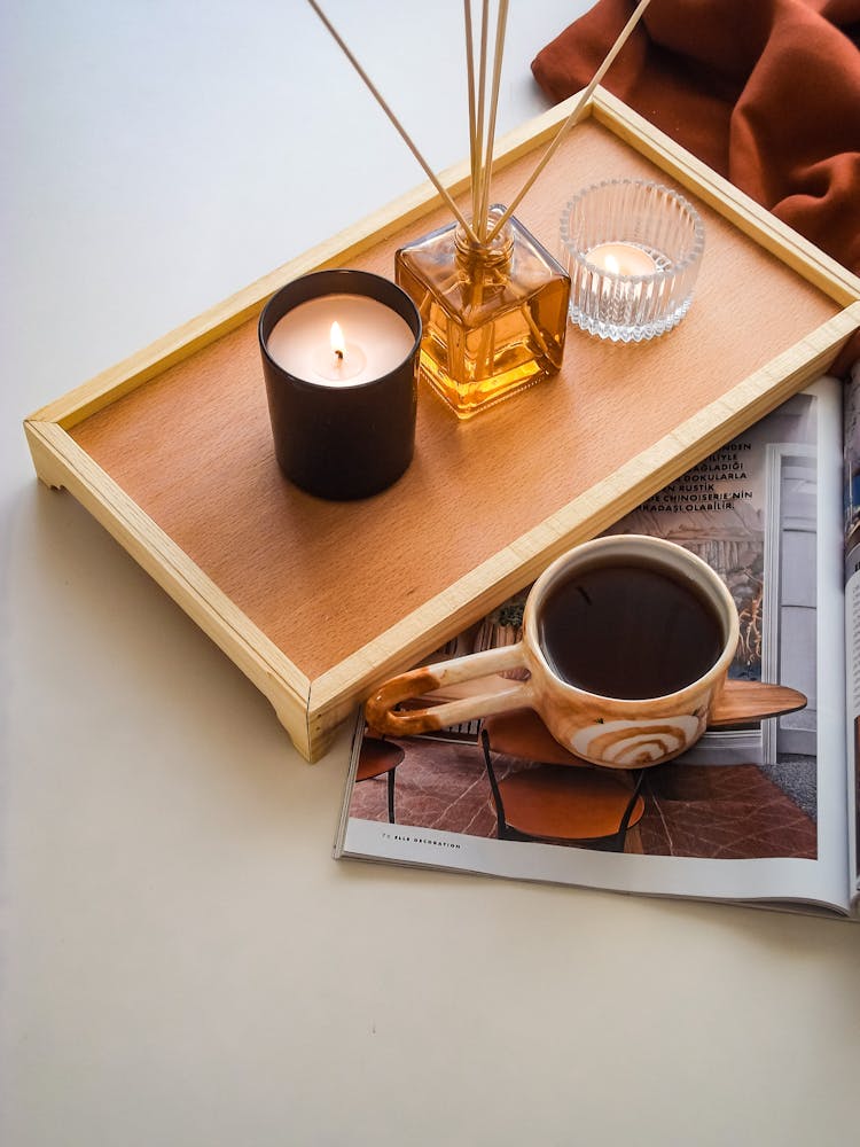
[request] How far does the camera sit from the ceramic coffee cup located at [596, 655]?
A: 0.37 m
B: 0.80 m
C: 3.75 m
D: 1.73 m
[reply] B
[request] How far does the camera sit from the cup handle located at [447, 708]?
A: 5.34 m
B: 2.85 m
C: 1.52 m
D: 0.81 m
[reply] D
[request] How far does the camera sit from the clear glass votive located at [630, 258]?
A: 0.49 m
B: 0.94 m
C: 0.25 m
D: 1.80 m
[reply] B
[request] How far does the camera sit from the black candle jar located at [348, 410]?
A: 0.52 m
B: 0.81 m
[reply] B
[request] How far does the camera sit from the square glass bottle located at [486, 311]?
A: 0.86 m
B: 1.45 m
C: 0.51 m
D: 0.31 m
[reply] A
